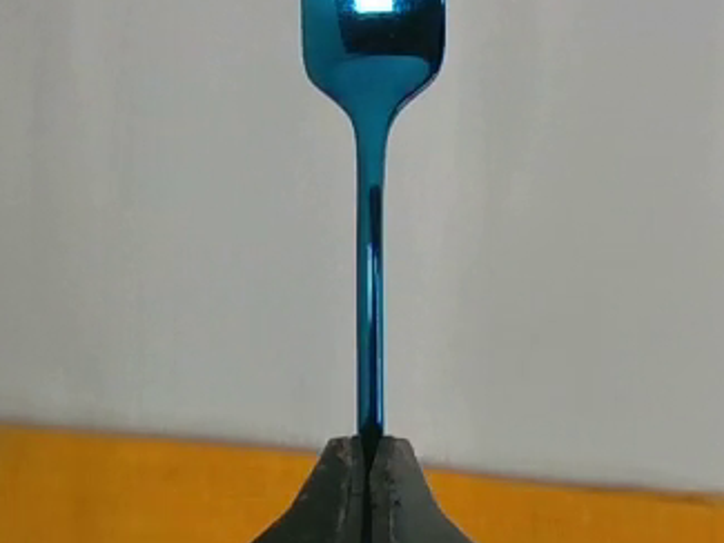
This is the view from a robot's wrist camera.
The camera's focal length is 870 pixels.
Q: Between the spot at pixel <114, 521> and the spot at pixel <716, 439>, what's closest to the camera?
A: The spot at pixel <114, 521>.
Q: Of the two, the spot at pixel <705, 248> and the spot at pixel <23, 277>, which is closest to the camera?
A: The spot at pixel <23, 277>.
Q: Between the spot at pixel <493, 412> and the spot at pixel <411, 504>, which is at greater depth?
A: The spot at pixel <493, 412>.
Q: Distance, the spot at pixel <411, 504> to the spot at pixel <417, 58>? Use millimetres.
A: 70 mm.
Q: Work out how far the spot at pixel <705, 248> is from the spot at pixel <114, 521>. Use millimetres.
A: 248 mm.
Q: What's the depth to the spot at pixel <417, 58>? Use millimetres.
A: 139 mm.
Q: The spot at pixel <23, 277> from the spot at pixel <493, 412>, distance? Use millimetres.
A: 173 mm.
